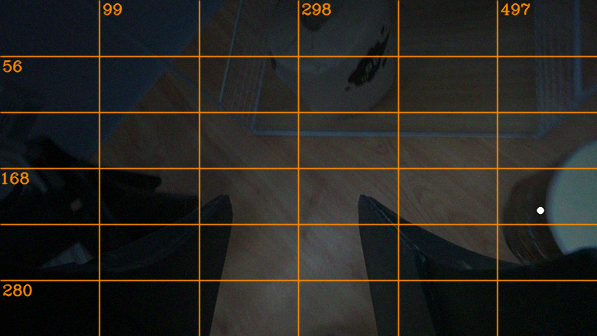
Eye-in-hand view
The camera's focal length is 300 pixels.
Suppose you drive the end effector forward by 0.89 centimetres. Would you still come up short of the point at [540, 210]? yes
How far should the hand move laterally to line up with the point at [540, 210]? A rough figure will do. 16 centimetres to the right
